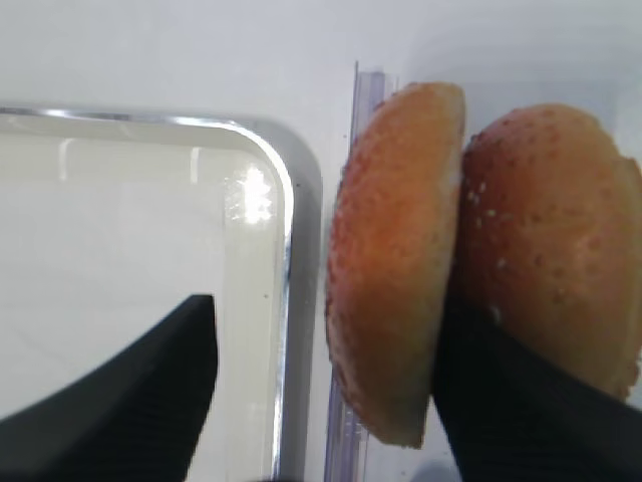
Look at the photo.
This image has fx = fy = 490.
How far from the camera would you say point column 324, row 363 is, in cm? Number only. 21.4
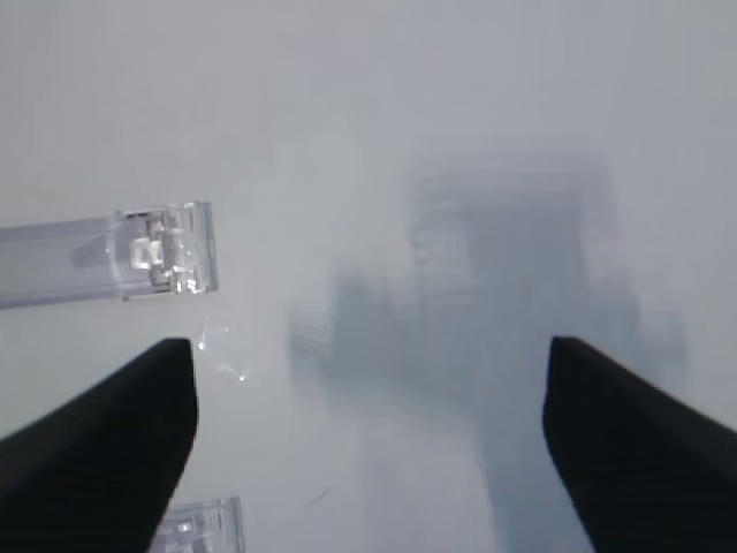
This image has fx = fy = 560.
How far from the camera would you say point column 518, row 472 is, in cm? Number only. 23.7
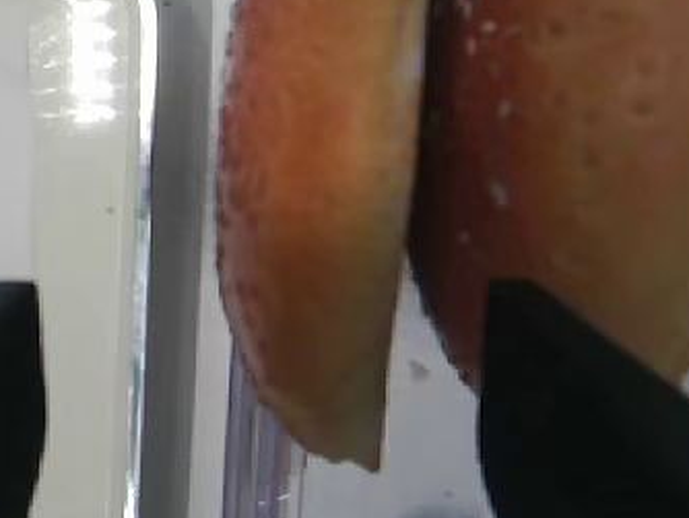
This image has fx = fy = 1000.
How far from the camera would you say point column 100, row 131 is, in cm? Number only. 22.4
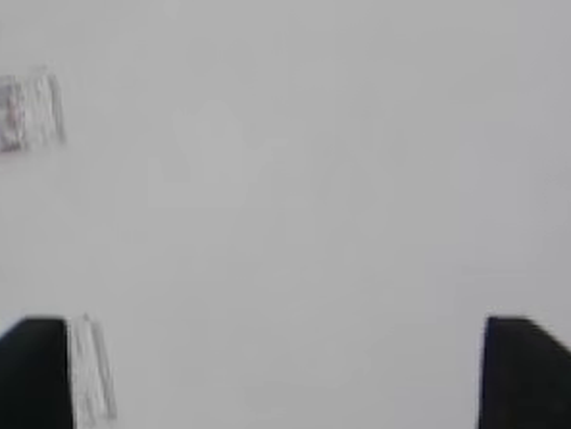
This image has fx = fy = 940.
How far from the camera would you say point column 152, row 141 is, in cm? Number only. 38.8
